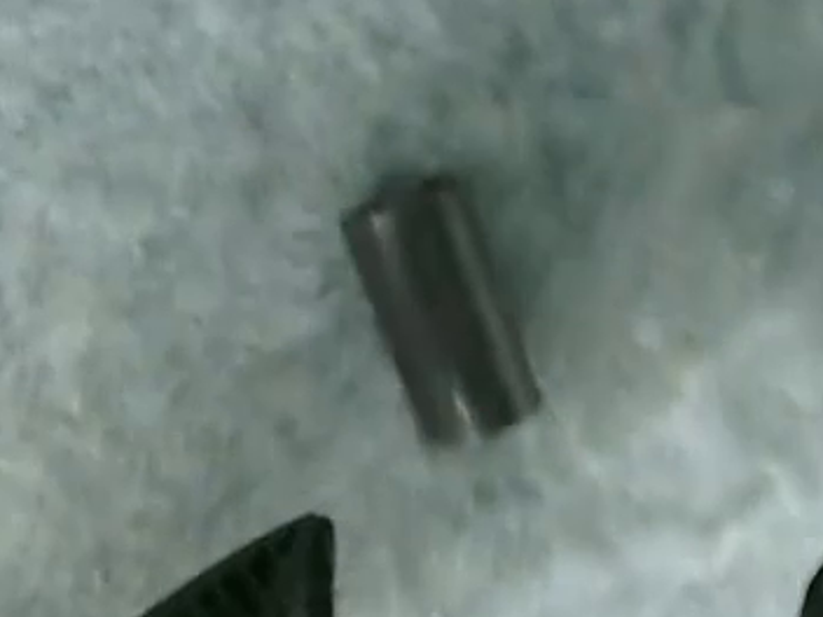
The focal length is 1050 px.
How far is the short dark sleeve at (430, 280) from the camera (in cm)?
14.8
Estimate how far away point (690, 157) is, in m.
0.16
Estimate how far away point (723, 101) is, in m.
0.16
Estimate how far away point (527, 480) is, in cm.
16.4
